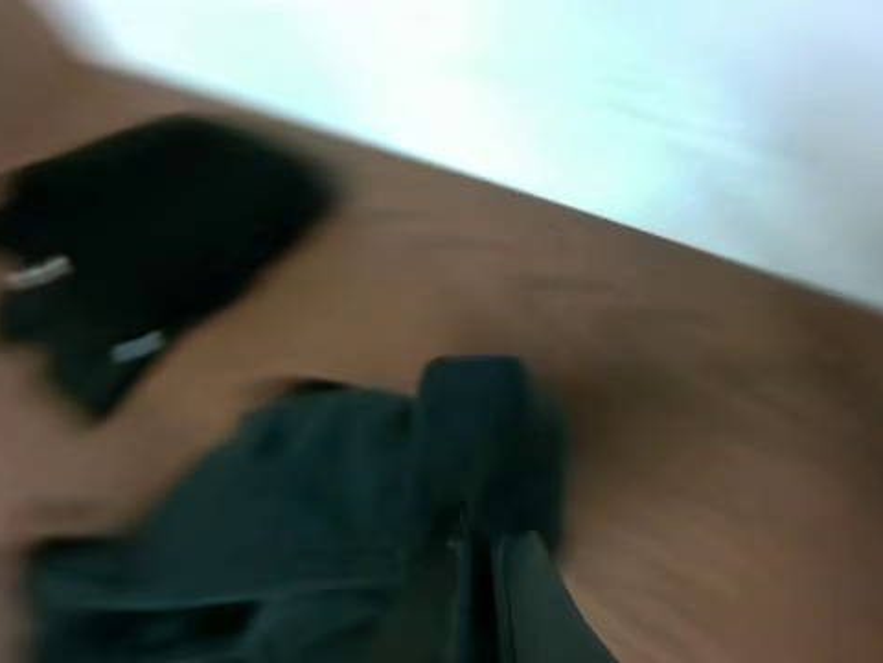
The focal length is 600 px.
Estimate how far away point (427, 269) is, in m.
0.592
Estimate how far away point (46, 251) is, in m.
0.569
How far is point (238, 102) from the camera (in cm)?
73.5
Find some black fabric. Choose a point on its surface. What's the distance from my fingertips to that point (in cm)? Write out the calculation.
Where the fingertips would meet: at (482, 548), depth: about 9.5 cm
Black fabric: at (172, 205), depth: about 56.8 cm
Forward = object depth - fingertip depth = 56.8 - 9.5 = 47.3 cm
Right of the fingertips: about -29.8 cm
Down from the fingertips: about -15.3 cm
Distance = sqrt(forward^2 + right^2 + down^2) = sqrt(47.3^2 + (-29.8)^2 + (-15.3)^2) = 58.0 cm
